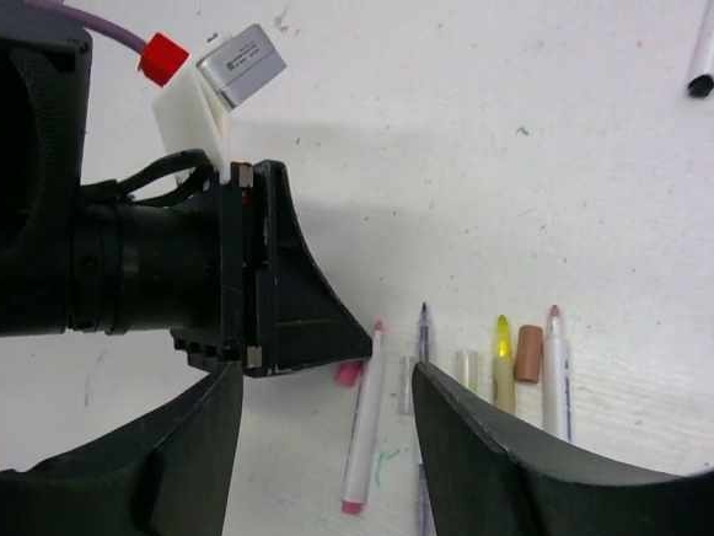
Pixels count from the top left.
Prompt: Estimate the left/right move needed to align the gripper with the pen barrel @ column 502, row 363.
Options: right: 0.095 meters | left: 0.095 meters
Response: right: 0.095 meters

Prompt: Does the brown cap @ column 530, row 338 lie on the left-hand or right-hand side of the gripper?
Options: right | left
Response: right

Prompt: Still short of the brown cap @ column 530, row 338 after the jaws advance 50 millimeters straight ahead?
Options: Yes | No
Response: Yes

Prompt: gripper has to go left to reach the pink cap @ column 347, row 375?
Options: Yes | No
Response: No

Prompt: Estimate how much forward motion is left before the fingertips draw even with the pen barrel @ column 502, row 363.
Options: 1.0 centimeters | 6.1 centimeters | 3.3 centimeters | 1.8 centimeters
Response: 6.1 centimeters

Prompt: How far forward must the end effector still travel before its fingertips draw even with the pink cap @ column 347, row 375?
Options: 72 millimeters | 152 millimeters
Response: 72 millimeters

